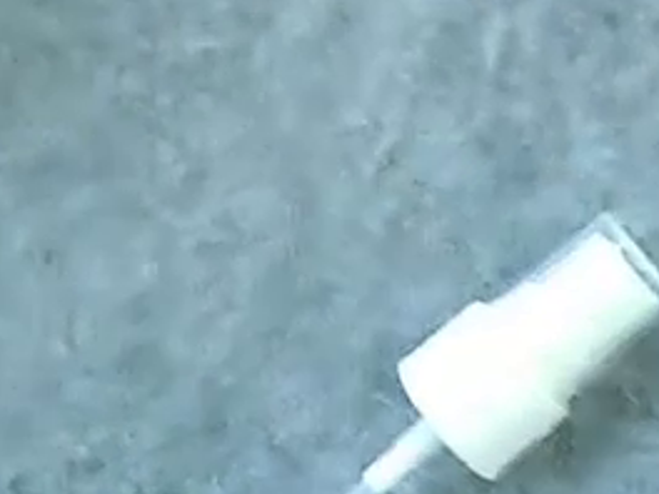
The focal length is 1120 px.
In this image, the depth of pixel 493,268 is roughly 7.4 inches.
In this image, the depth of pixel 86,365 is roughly 8.8 inches.
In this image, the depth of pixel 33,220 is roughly 9.2 inches.
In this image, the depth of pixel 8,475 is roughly 9.1 inches.
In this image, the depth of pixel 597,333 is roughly 6.7 inches.
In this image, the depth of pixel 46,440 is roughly 8.9 inches.
